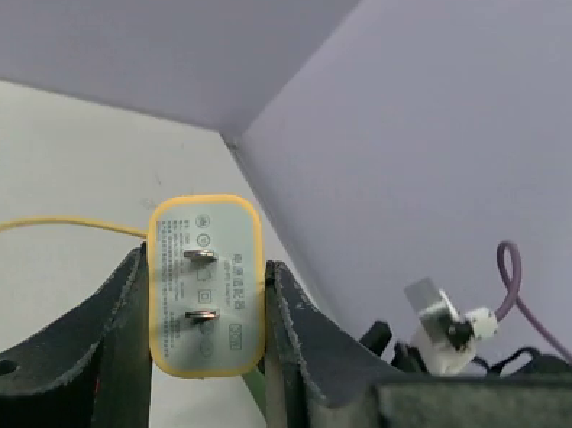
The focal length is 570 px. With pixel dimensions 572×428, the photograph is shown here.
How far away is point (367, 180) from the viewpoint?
1068 mm

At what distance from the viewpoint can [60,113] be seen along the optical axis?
34.18 inches

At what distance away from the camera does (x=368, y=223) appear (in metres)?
1.063

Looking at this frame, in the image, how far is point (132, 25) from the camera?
86.0cm

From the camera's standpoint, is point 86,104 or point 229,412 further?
point 86,104

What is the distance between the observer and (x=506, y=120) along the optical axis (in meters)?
0.921

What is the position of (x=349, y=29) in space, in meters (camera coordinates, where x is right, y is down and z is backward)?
(0.122, -0.357, -1.100)

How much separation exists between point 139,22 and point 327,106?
16.35 inches

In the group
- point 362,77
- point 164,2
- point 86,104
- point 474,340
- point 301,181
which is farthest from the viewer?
point 301,181

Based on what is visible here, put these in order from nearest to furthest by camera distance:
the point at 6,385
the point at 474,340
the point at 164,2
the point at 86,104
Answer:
the point at 6,385
the point at 474,340
the point at 164,2
the point at 86,104

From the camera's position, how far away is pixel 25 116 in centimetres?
81.1

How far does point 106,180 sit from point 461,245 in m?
0.581

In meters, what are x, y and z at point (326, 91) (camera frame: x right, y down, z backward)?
(0.079, -0.242, -1.128)

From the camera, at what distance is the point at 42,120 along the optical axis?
83.0 centimetres

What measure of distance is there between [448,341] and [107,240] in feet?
1.615

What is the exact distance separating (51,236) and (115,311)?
0.659 m

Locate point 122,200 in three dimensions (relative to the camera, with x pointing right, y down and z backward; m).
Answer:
(-0.248, -0.021, -0.841)

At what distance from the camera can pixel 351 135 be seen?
1.090m

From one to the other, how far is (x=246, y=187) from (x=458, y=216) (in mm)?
405

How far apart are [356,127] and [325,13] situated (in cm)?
22.1

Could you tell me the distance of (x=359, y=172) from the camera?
107.7 centimetres

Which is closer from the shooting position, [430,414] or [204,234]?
[430,414]
